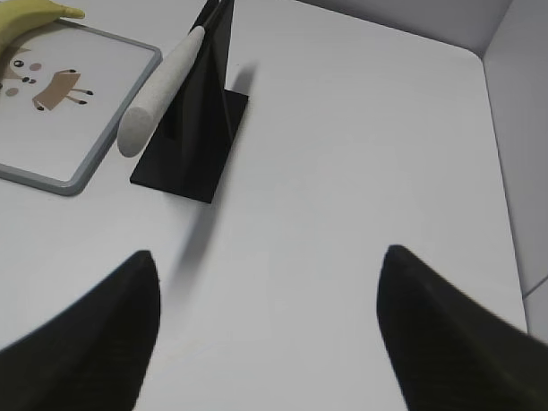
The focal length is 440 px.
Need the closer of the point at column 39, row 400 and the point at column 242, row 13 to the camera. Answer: It looks like the point at column 39, row 400 is nearer.
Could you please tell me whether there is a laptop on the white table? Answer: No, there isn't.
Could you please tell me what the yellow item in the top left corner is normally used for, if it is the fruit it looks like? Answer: Eating
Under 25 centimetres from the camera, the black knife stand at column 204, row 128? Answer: No
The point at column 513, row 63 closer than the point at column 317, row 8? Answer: Yes
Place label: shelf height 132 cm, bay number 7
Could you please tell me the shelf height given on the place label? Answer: 132 cm
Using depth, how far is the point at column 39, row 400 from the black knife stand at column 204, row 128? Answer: Around 37.6 centimetres.
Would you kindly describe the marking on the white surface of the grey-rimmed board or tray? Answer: A brown cartoon-like figure
